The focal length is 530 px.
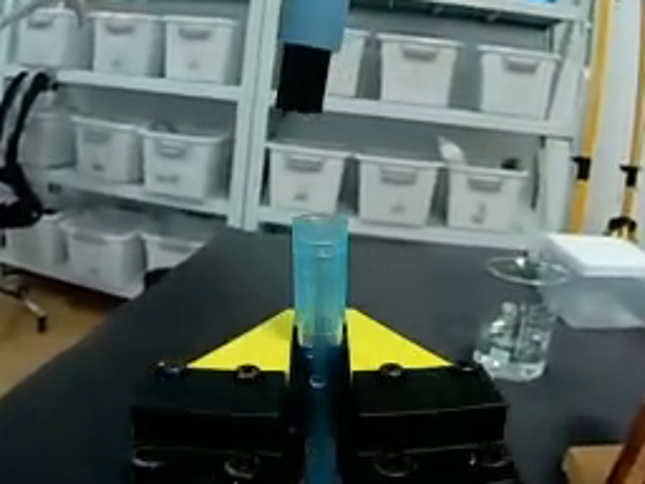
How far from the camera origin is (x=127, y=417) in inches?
11.35

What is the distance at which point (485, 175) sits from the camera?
1766 millimetres

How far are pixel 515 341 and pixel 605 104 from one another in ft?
7.146

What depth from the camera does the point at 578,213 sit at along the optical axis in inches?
66.57

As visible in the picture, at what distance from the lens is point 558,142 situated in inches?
81.62

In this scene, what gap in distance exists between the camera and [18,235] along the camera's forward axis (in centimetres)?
209.6

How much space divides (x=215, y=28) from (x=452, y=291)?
5.039ft

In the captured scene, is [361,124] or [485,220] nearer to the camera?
[485,220]

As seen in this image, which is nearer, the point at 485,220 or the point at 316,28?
the point at 316,28

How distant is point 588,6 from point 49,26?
206.6 cm

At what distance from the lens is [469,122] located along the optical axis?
1.759 metres

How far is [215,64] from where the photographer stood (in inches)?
71.59

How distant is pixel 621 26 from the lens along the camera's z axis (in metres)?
2.016

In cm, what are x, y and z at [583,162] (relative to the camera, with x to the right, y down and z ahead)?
(88.0, -23.3, 163.3)

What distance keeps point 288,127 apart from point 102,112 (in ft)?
3.011

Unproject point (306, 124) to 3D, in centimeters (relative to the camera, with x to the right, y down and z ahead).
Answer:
(-6.9, -48.7, 217.9)

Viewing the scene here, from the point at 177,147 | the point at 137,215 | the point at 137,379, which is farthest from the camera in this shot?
the point at 137,215

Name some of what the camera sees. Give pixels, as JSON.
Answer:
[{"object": "beaker", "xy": [515, 336]}]
